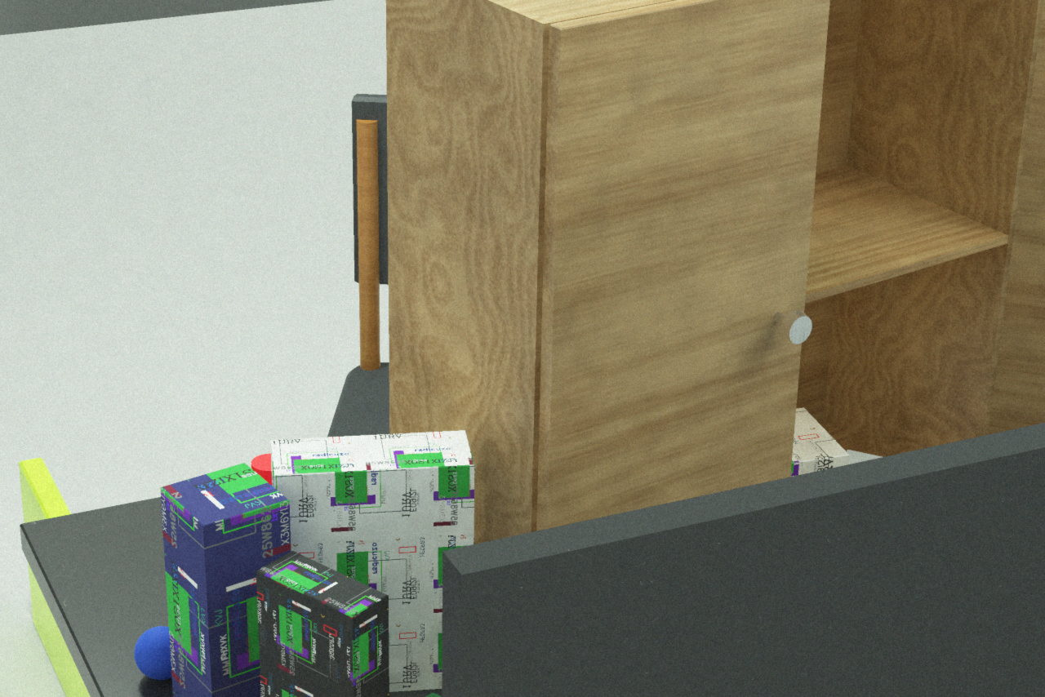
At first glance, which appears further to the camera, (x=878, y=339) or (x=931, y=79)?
(x=878, y=339)

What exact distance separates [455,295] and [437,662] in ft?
0.97

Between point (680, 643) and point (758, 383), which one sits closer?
point (680, 643)

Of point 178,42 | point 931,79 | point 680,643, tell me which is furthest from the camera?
point 178,42

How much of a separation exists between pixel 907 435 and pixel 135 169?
10.434 ft

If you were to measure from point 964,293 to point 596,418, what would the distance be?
466mm

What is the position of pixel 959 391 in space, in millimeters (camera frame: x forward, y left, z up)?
(1975, -403, -40)

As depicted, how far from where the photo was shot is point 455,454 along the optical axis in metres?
1.65

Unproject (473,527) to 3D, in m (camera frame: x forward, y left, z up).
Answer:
(1.662, 0.038, -0.139)

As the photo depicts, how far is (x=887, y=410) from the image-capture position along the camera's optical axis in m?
2.06

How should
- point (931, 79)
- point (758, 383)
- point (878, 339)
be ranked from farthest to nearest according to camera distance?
point (878, 339)
point (931, 79)
point (758, 383)

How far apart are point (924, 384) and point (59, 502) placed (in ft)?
4.64

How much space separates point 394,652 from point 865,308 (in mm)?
624

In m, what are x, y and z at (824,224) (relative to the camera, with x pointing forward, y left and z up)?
(1.894, -0.267, 0.110)

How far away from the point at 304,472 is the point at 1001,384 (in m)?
0.68

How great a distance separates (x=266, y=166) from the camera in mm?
4957

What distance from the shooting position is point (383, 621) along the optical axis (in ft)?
5.05

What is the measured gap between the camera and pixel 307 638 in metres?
1.55

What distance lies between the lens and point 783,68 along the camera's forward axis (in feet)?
5.32

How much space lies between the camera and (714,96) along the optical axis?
5.222ft

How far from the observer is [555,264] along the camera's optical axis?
5.119ft

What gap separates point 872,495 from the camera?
928 millimetres
